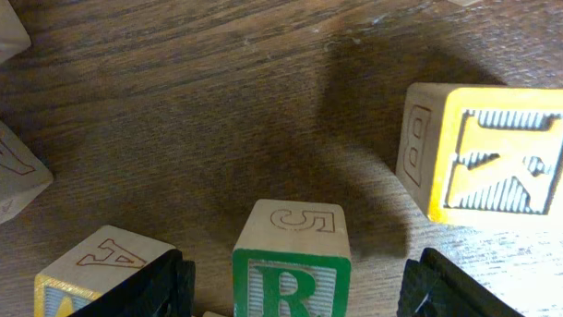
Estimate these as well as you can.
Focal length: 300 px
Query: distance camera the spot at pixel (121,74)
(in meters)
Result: 0.098 m.
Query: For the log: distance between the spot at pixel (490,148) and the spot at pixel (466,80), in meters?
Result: 0.034 m.
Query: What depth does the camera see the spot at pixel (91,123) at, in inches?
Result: 4.1 in.
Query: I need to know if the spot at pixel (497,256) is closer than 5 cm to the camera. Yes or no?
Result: No.
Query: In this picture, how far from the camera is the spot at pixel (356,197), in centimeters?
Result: 10.0 cm.
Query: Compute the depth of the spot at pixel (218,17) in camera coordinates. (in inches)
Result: 3.5 in.
